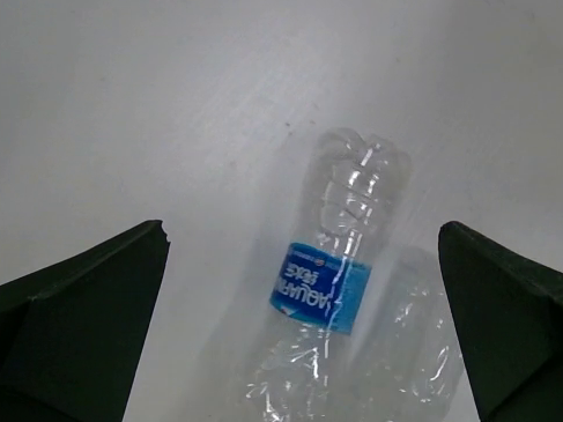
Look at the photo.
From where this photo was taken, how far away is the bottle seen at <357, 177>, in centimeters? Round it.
About 33 cm.
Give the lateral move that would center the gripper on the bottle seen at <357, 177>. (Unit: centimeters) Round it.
Right: 3 cm.
